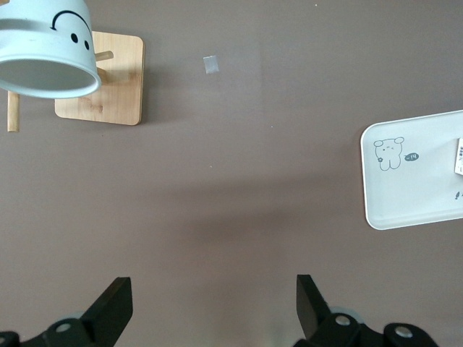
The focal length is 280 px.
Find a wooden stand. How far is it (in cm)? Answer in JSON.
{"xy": [114, 104], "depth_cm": 52.6}
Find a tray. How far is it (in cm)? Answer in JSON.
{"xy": [412, 184], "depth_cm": 56.1}
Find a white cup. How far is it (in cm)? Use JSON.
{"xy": [47, 50], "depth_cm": 24.3}
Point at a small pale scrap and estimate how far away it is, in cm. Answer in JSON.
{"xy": [211, 64], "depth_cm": 52.1}
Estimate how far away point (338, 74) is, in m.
0.524
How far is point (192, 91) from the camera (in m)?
0.530
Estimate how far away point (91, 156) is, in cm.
55.2
